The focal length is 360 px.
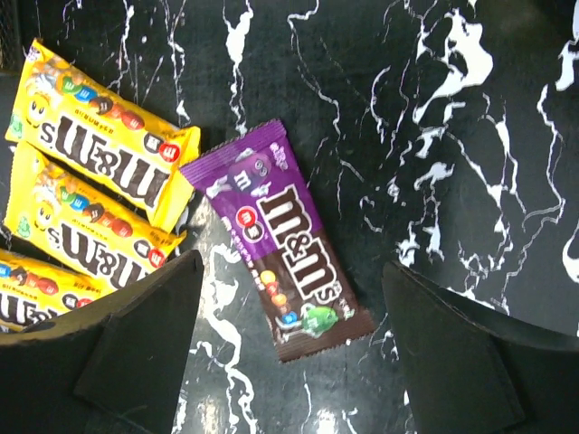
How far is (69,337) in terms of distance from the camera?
62 millimetres

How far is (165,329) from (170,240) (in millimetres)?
112

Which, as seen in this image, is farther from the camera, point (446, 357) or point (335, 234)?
point (335, 234)

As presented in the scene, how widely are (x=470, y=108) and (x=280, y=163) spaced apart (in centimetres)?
10.9

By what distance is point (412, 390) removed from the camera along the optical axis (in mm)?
107

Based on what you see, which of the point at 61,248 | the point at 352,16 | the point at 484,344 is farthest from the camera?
the point at 61,248

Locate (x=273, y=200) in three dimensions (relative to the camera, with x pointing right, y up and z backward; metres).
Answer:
(-0.011, 0.012, -0.198)

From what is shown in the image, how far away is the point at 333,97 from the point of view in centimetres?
20.0

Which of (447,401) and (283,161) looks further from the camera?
(283,161)

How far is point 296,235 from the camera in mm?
202

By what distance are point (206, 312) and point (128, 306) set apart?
15.9cm

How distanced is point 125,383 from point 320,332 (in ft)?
0.49

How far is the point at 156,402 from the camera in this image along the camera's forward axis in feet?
0.33

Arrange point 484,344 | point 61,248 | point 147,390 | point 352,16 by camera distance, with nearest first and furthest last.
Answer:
1. point 484,344
2. point 147,390
3. point 352,16
4. point 61,248

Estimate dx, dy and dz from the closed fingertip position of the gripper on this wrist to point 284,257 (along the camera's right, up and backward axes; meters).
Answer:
(-0.003, -0.001, -0.054)

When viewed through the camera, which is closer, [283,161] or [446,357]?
[446,357]

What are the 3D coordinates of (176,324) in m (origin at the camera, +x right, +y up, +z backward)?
(-0.038, -0.034, -0.116)

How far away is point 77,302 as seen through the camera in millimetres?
230

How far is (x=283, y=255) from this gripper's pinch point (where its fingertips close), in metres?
0.05

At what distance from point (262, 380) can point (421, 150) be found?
0.18m

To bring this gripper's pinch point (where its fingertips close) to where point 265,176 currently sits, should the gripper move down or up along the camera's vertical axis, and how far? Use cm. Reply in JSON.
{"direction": "up", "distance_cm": 4.4}

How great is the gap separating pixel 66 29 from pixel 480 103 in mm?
246

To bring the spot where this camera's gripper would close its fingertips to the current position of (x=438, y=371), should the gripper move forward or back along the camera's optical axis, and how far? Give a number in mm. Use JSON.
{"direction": "back", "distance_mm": 60}

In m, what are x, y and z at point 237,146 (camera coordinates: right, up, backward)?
(-0.031, 0.041, -0.196)

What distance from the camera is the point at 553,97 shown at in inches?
7.30

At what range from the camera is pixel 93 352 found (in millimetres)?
68

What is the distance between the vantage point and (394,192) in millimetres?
206
